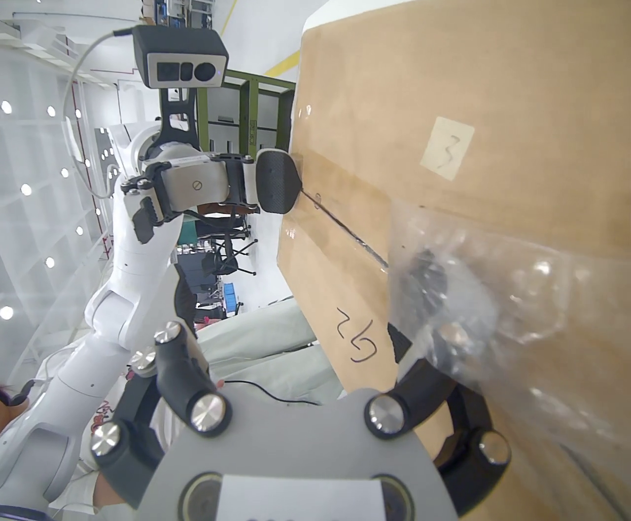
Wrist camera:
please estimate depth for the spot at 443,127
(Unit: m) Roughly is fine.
Its depth is about 0.09 meters.

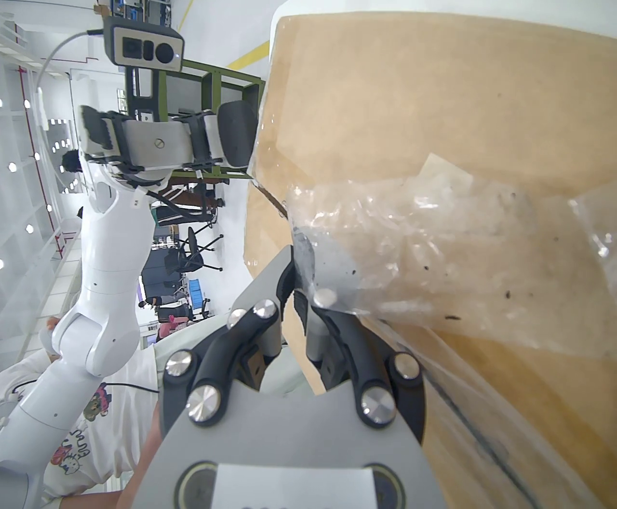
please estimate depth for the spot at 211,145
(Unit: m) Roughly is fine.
Its depth is about 0.21 meters.

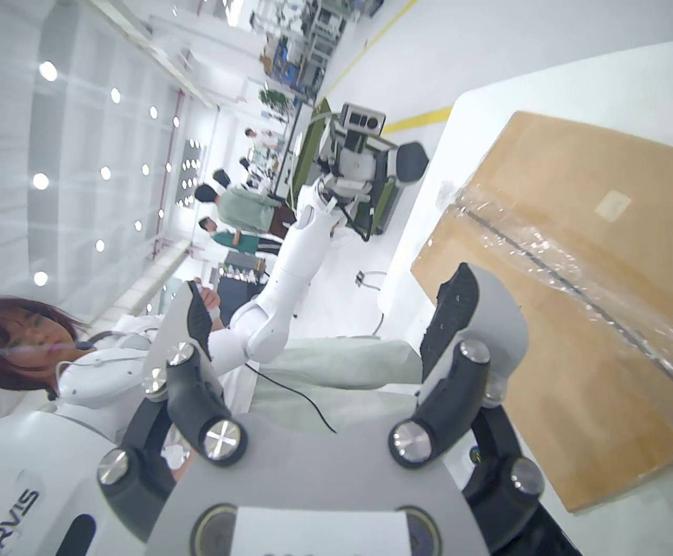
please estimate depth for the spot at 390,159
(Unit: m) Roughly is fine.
Its depth is about 0.34 meters.

